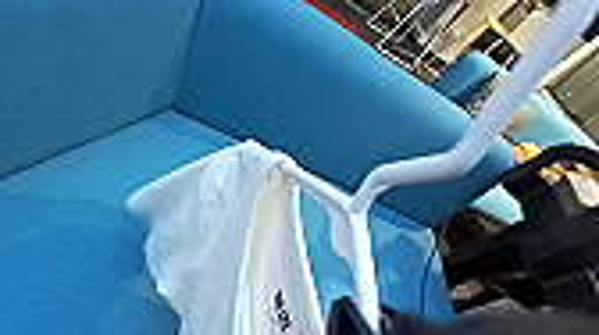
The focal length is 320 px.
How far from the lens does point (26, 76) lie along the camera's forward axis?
0.427 metres

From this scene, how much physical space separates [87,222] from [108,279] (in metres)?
0.103

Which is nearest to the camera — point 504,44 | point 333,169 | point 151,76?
point 151,76

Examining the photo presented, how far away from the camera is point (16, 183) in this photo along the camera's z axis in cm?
49.2

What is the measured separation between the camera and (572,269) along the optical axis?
60.0cm

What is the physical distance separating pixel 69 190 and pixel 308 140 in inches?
20.12

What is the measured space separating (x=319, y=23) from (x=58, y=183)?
22.54 inches

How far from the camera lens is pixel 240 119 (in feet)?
2.557

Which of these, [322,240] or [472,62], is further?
[472,62]

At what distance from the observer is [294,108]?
2.486 ft

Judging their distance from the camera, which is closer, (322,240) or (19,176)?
(19,176)

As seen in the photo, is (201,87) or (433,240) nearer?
(201,87)

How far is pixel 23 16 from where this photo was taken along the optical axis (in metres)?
0.383

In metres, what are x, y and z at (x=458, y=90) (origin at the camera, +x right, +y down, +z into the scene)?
(0.826, -0.434, 1.616)

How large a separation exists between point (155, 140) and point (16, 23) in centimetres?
32.1

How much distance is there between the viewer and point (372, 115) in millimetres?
766

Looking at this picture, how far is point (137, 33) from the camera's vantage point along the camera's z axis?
0.540 m

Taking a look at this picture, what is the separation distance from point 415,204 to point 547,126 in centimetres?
129.1

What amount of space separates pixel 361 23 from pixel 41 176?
3.691 meters

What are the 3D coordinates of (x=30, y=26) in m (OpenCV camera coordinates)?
(-0.330, -0.187, 0.396)

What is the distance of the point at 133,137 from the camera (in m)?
0.660

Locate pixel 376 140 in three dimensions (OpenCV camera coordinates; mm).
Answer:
(204, -90, 808)

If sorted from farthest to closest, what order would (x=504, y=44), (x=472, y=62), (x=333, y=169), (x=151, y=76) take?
(x=504, y=44)
(x=472, y=62)
(x=333, y=169)
(x=151, y=76)
